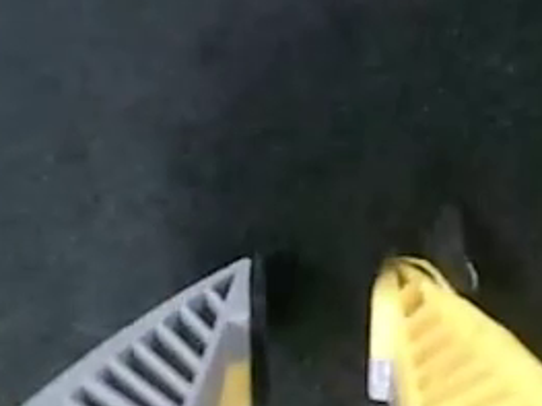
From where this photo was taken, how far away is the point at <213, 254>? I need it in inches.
around 4.5 inches

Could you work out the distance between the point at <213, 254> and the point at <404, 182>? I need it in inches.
around 1.0 inches

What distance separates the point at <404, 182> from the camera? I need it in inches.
around 4.3 inches

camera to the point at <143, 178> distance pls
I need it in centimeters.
around 11.2 centimeters

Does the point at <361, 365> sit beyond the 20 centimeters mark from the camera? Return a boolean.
false

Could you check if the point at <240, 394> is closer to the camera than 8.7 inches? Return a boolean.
true

